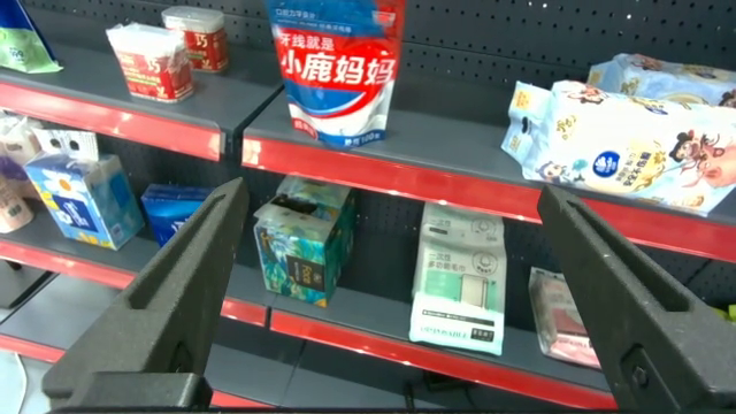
What distance is the spot at (697, 48) from the camera at? In inches, please. Leave out the unit.
Answer: 22.6
Distance, the spot at (339, 194) to the spot at (697, 48)? In inches, please. Leave out the unit.
Answer: 23.9
what is distance of the spot at (475, 219) to the camera
In inches, please. Leave out the unit.
Answer: 31.3
What's the camera's distance to the spot at (435, 58)? In inches, please. Leave out the unit.
Answer: 26.0
i need the depth for the spot at (32, 61)
In inches, please. Leave out the unit.
Answer: 21.3
